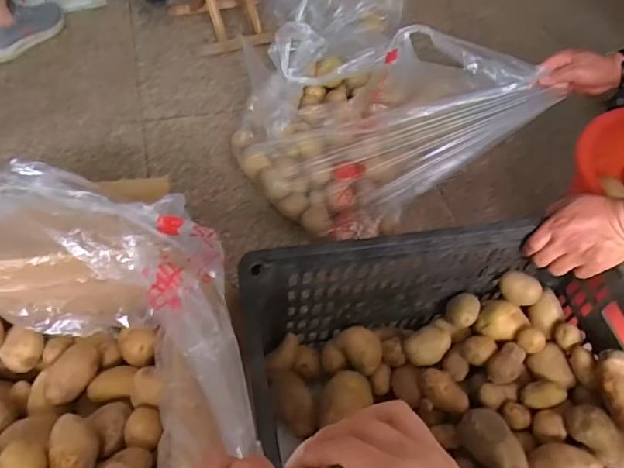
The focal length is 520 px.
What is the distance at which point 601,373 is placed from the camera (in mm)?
666

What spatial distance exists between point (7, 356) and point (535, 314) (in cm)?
69.5

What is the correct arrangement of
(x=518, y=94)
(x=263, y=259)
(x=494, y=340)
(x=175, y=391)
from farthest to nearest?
(x=518, y=94) → (x=494, y=340) → (x=263, y=259) → (x=175, y=391)

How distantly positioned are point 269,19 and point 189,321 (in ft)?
3.900

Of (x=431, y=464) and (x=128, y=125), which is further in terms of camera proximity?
(x=128, y=125)

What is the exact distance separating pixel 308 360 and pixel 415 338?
0.163 m

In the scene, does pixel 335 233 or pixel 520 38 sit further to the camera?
pixel 520 38

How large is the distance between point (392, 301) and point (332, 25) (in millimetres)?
902

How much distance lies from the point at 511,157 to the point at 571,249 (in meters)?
0.673

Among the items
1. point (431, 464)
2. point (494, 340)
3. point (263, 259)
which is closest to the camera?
point (431, 464)

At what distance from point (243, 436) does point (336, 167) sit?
0.634 m

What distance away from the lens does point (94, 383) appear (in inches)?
22.34

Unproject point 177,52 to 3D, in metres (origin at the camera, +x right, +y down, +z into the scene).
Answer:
(-0.350, -0.472, 1.348)

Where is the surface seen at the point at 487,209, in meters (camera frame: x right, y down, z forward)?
(0.364, -0.050, 1.074)

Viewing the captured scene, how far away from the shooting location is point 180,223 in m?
0.568

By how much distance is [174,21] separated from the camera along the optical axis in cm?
145.3

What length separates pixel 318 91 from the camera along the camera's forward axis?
3.993 ft

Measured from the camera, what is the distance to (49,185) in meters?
0.634

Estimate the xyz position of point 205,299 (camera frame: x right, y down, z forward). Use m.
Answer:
(-0.108, 0.067, 0.529)

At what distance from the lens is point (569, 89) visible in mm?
891

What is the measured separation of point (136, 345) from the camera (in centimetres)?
58.7

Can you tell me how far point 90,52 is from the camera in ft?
4.479
